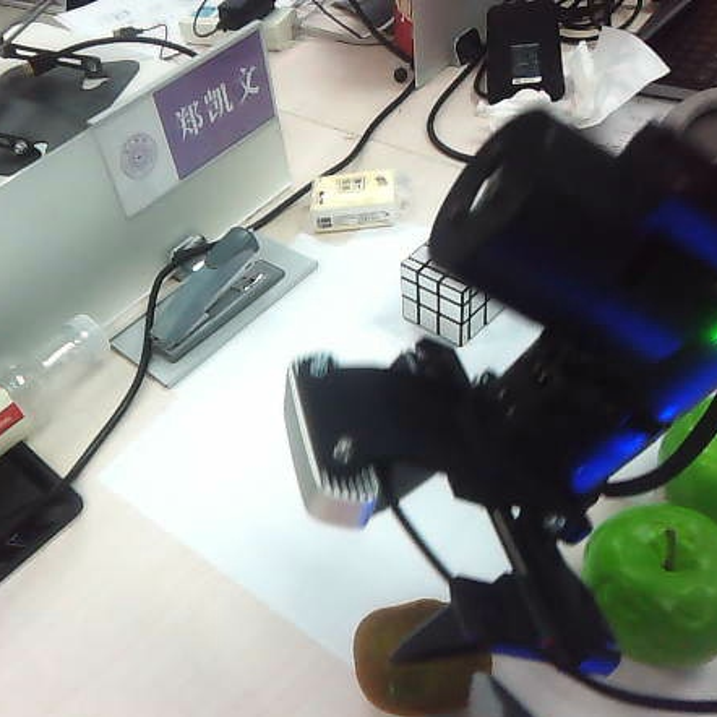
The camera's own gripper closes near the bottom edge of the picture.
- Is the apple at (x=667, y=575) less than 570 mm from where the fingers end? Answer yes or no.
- yes
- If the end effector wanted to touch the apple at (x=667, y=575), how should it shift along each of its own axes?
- right: 208 mm / down: 175 mm / forward: 211 mm
